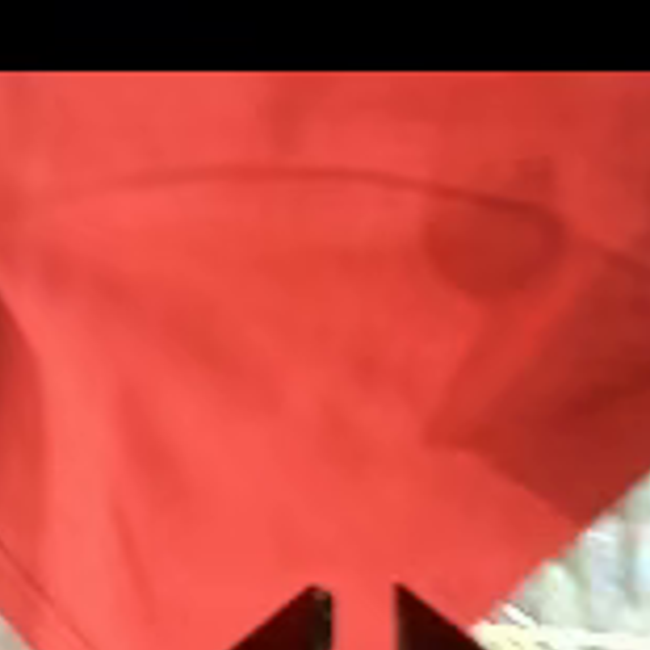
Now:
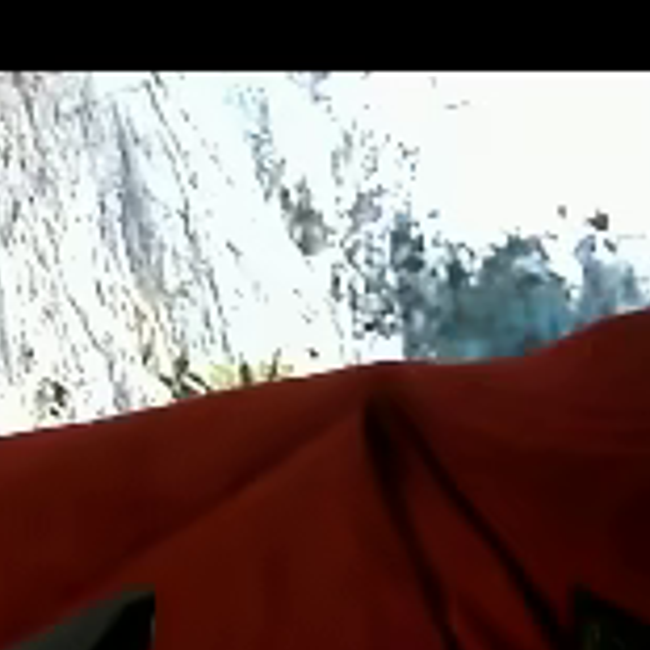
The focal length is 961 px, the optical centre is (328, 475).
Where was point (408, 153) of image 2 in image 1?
out of view
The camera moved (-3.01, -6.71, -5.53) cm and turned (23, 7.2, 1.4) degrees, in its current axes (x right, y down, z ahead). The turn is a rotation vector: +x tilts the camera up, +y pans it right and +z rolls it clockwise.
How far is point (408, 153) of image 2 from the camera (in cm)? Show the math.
In image 1: out of view, so can't triangulate
Depth: about 23.5 cm
